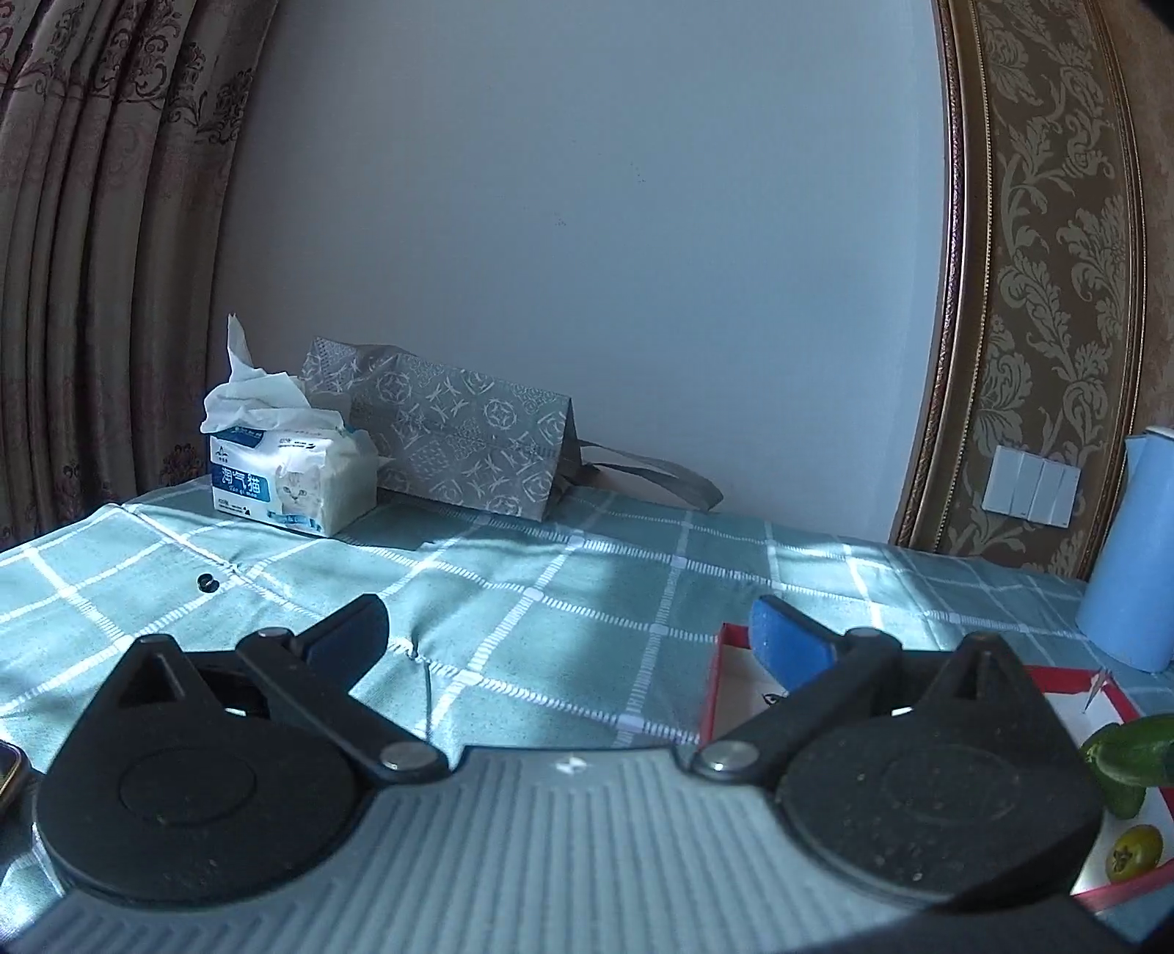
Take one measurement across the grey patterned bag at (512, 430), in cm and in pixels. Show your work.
True size ≈ 11.4 cm
Endpoints: (489, 510), (525, 386)
Apparent size = sqrt((525 - 489)^2 + (510 - 386)^2) = 129 px
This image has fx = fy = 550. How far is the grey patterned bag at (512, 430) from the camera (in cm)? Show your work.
Depth = focal length * true size / apparent size = 550 * 11.4 / 129 = 48.6 cm
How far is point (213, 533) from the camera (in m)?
0.367
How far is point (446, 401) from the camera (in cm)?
49.6
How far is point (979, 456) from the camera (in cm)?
56.9
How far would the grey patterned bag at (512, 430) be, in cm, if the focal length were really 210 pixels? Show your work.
Depth = focal length * true size / apparent size = 210 * 11.4 / 129 = 18.6 cm
